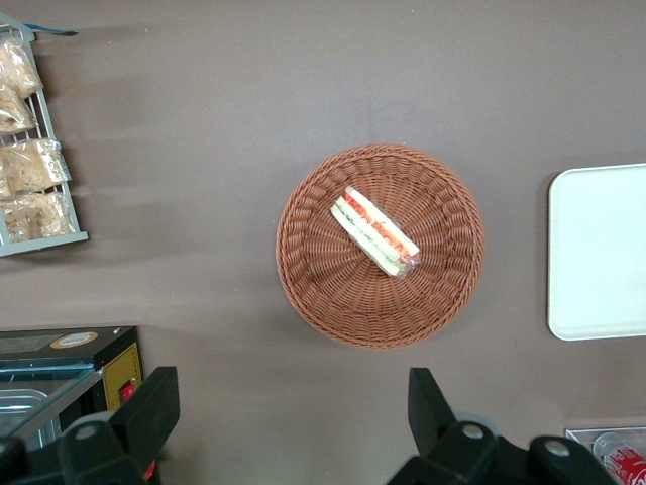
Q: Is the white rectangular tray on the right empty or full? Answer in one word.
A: Empty
Q: In a straight line, how far is the basket located at (333, 304) from the fingertips?
A: Around 17.4 inches, I'd say.
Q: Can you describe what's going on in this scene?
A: A grey surface is seen from above, with a wrapped sandwich sitting in a round woven basket near the middle. Around it are a rack of clear-wrapped food packages, a white tray, a black and yellow appliance, and a red-labelled bottle in the corner. Two black gripper fingers reach in from the bottom edge.
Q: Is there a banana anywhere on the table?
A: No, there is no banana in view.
